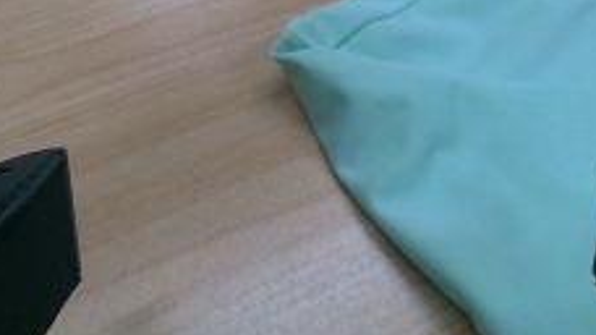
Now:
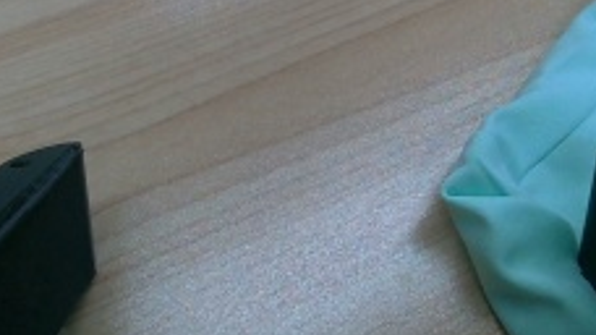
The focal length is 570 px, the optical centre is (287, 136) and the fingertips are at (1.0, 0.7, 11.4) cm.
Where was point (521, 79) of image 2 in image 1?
[337, 1]
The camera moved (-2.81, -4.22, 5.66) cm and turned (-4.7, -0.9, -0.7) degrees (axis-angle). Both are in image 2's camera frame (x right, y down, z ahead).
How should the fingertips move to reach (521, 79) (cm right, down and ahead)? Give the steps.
In image 1: (337, 1)
Lens distortion: small
Corrected for the turn = (337, 1) rotated by (4.7, 0.9, 0.7) degrees = (349, -49)
Disparity in x = 349 - 521 = -172 px
Pixels from centre = 349 - 287 = 62 px
Depth = (focal length * move right - pixels from centre * move ahead) / disparity = (570 * (-2.81) - 62 * 5.66) / (-172) = (-1601.7 - 350.92) / (-172) = -1952.62 / (-172) = 11.4 cm
Right of the camera = (x - centre x) * depth / focal length = (521 - 287) * 11.4 / 570 = 4.7 cm
Down from the camera = (y - centre y) * depth / focal length = (79 - 136) * 11.4 / 570 = -1.1 cm
Offset = (right, down, depth) - fingertips = (4.7, -1.1, 11.4) - (1.0, 0.7, 11.4) = (3.7, -1.8, 0.0) cm
Would the fingertips close on that exact spot? no
